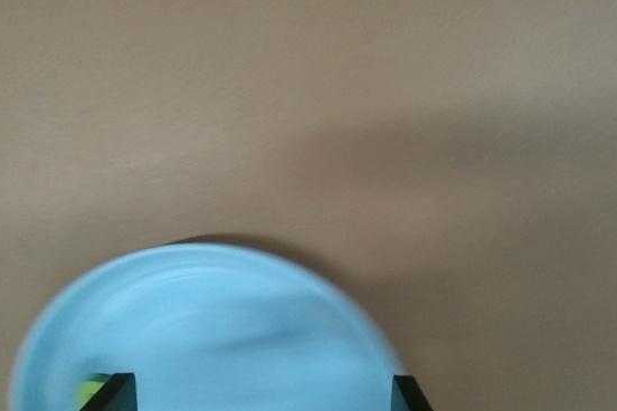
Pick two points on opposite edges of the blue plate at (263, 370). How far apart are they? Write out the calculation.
Real span ≈ 19.7 cm
Edges: (13, 371), (401, 371)
Apparent span = 401 − 13 = 388 px
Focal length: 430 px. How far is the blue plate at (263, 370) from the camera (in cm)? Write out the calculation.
Distance = focal length × real span ÷ apparent span = 430 × 19.7 ÷ 388 = 21.8 cm
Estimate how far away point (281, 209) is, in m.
0.219
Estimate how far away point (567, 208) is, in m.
0.212
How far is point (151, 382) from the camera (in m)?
0.236
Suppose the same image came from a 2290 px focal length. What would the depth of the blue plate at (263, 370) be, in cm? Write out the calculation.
Distance = focal length × real span ÷ apparent span = 2290 × 19.7 ÷ 388 = 116.3 cm
